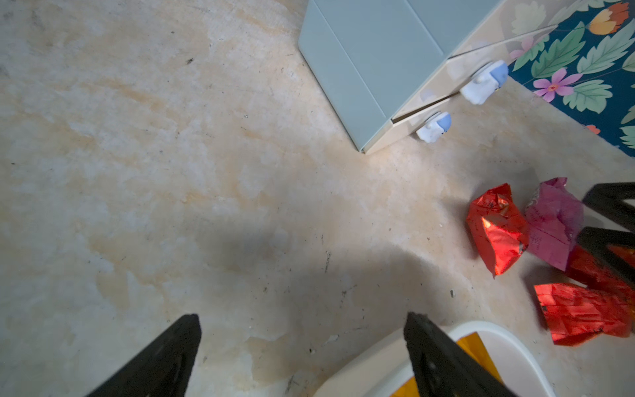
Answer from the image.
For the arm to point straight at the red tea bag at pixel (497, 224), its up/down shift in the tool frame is 2.3 centimetres down.
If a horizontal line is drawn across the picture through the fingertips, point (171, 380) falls below it.
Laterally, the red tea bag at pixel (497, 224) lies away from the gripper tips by 17.1 centimetres to the right.
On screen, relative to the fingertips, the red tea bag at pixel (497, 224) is higher.
